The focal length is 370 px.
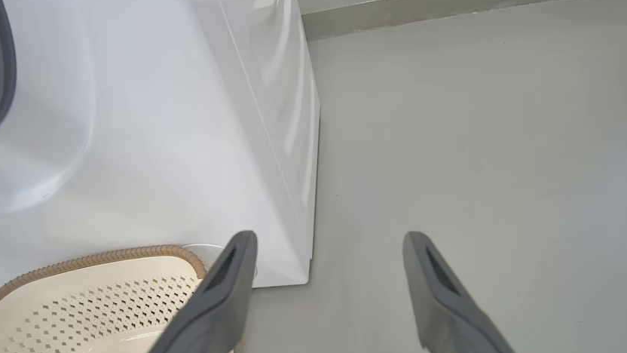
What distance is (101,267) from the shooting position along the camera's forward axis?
427 mm

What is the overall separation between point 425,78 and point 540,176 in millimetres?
311

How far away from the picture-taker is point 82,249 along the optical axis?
428mm

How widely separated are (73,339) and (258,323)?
0.814 feet

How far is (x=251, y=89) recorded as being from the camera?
319 mm

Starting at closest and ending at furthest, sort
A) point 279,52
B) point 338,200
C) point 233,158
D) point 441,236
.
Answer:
point 233,158
point 279,52
point 441,236
point 338,200

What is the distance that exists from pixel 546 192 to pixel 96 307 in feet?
2.01

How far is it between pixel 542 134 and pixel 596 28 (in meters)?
0.35

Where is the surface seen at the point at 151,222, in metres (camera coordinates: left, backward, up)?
(0.169, -0.388, -0.049)

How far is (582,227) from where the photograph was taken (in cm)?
45.7

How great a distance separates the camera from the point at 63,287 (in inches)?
17.11

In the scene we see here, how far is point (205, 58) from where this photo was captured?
0.835ft

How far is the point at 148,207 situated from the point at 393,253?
30.7 cm

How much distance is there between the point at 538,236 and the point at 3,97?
58.5cm

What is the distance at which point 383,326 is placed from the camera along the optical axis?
1.406 ft

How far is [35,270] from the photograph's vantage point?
1.383 feet

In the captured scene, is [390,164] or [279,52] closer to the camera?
[279,52]

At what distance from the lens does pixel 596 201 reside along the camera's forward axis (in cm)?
47.6

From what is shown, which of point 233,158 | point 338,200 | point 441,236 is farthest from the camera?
point 338,200

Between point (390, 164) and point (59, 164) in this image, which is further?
point (390, 164)

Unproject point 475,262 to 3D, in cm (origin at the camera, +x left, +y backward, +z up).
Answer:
(-20.3, -45.7, -10.8)

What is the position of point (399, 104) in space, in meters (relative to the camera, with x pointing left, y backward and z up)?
(-0.163, -0.704, 0.137)

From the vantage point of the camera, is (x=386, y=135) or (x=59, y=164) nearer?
(x=59, y=164)
